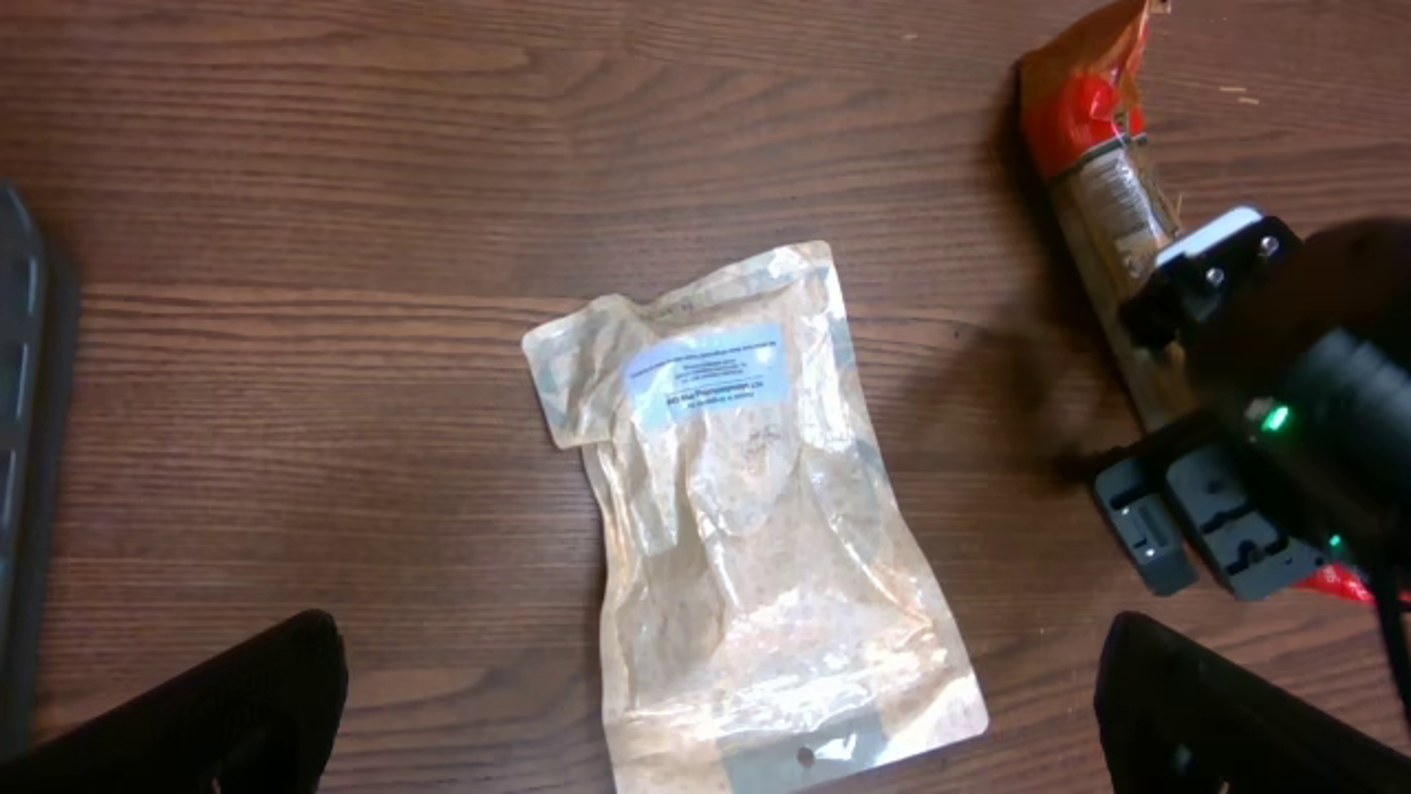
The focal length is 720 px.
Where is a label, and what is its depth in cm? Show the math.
Position in the image: (717, 371)
Opposite edges: (698, 335), (714, 409)
Span in pixels = sqrt((714 - 698)^2 + (409 - 335)^2) = 76 px
True span ≈ 3.2 cm
Distance from the camera = focal length * true span / span in pixels = 720 * 3.2 / 76 = 30.3 cm
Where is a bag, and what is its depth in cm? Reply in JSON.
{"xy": [790, 676], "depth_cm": 29.7}
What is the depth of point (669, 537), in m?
0.300
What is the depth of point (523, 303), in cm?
32.7
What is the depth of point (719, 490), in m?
0.303
